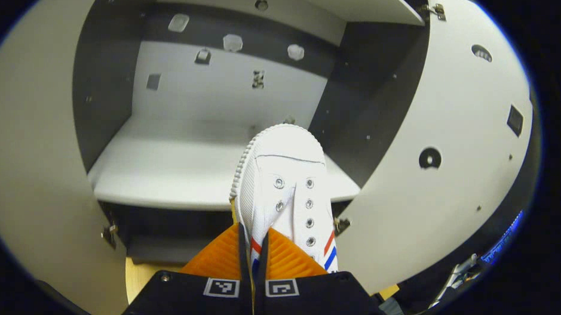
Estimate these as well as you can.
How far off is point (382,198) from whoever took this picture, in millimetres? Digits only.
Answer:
318
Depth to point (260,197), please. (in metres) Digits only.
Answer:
0.144
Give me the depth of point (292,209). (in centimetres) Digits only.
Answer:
15.2
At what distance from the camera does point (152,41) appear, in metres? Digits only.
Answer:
0.258
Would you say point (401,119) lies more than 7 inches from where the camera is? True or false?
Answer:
True.
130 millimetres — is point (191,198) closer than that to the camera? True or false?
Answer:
False.
